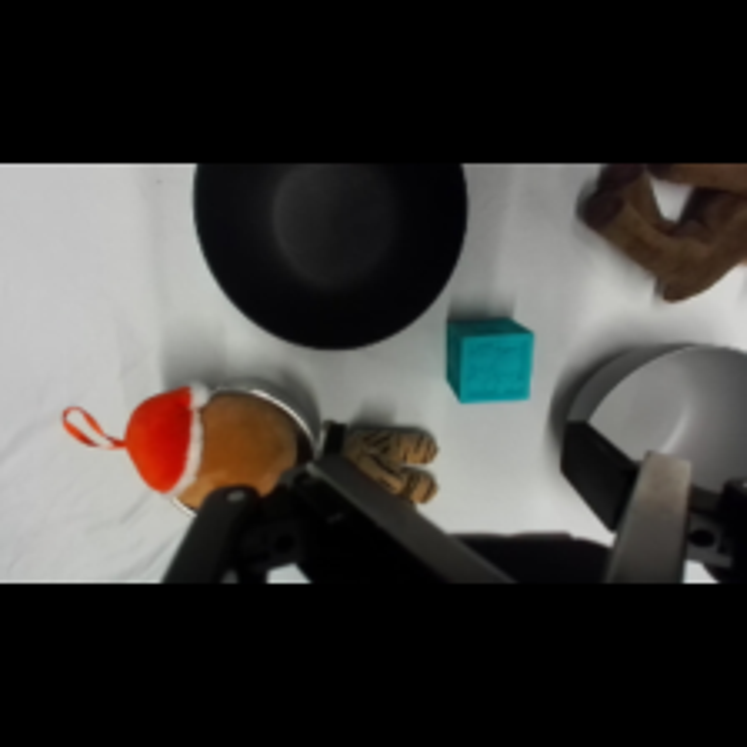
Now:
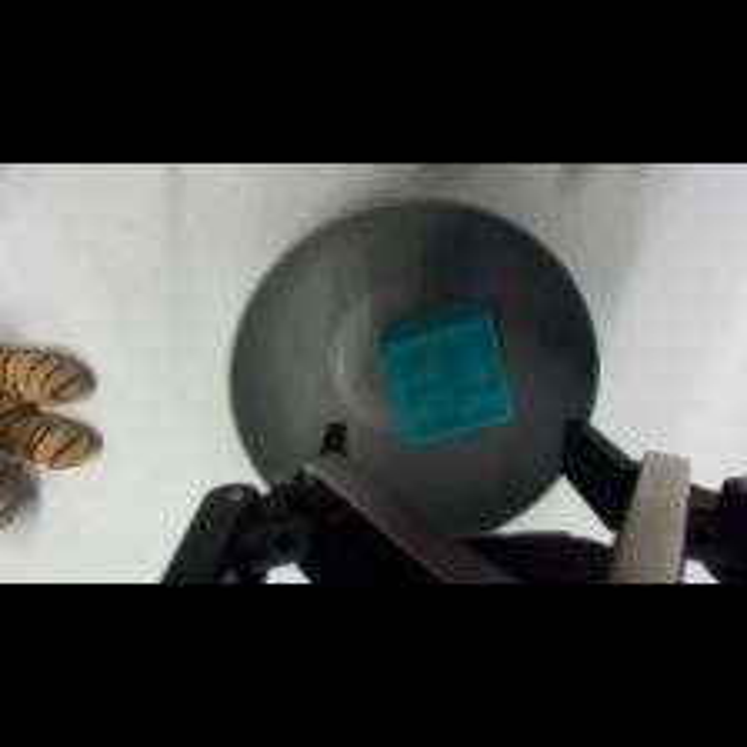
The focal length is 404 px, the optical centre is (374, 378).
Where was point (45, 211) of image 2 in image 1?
[421, 349]
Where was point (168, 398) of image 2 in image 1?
[478, 450]
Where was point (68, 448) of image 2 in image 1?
[430, 488]
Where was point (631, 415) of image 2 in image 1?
out of view
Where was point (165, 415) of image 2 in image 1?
[474, 460]
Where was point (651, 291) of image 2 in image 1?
out of view
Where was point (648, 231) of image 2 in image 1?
out of view
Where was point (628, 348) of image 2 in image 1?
out of view
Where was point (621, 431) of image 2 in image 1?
out of view
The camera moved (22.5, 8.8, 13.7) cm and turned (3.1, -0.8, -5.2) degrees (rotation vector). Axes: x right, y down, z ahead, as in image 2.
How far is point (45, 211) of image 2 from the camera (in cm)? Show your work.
Match in image 1: (421, 349)
Lens distortion: small
Corrected for the turn = (421, 349) rotated by (-3.1, 0.8, 5.2) degrees = (428, 375)
Parallax in x = 428 - 45 = 383 px
Pixels from centre = 428 - 374 = 54 px
Depth = (focal length × move right - pixels from centre × move ahead) / parallax = (404 × 22.5 - 54 × 13.7) / 383 = (9090 - 739.8) / 383 = 8350.2 / 383 = 21.8 cm
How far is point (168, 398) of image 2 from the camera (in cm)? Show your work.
Match in image 1: (478, 450)
Lens distortion: small
Corrected for the turn = (478, 450) rotated by (-3.1, 0.8, 5.2) degrees = (477, 483)
Parallax in x = 477 - 168 = 309 px
Pixels from centre = 477 - 374 = 103 px
Depth = (focal length × move right - pixels from centre × move ahead) / parallax = (404 × 22.5 - 103 × 13.7) / 309 = (9090 - 1411.1) / 309 = 7678.9 / 309 = 24.9 cm
